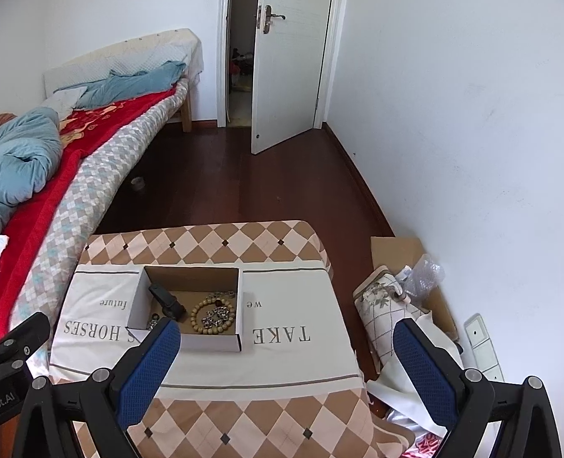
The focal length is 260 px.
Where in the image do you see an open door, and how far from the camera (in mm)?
(288, 63), 1531 mm

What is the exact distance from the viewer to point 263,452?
0.262 metres

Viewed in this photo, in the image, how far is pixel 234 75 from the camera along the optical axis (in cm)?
335.6

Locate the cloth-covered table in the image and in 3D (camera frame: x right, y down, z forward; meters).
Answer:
[245, 429], at (-0.054, 0.290, 0.286)

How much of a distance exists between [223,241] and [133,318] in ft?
0.864

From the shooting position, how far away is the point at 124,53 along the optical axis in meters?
1.427

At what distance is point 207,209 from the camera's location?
4.368 ft

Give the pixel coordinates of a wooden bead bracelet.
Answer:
[200,315]

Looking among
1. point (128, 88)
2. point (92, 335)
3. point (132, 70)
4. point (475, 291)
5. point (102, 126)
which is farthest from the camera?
point (132, 70)

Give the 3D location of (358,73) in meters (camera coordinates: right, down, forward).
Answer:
(0.499, -1.051, 1.441)

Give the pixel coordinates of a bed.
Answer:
(38, 196)

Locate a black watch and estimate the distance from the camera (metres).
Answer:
(167,298), 0.387 metres

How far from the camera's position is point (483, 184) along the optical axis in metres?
0.602

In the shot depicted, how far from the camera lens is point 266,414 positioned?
0.308 meters

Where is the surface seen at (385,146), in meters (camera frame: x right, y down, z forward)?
(0.538, -0.437, 1.219)

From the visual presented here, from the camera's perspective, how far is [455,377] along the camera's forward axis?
60mm

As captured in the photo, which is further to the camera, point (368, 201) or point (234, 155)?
point (234, 155)

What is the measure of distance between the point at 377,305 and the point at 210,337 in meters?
0.575

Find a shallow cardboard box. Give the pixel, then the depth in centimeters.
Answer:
(217, 342), 34.7 centimeters

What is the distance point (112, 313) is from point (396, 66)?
1.447 m

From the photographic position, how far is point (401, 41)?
2.949ft

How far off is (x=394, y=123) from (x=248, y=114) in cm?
172.4

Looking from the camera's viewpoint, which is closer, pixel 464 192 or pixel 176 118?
pixel 464 192
